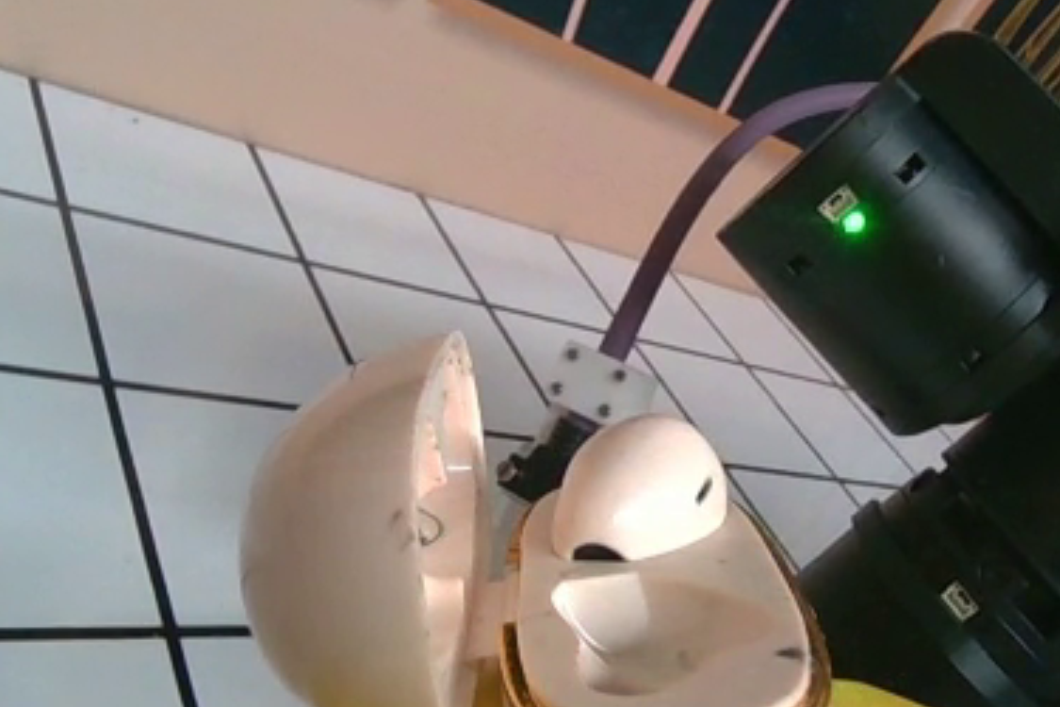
If the gripper were lined up over the lid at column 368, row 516 but meant to reach the earbud at column 645, row 490, which way should it shift in the image, right or left? right
After rotating the image 360 degrees, does the earbud at column 645, row 490 appear to the left of the lid? no
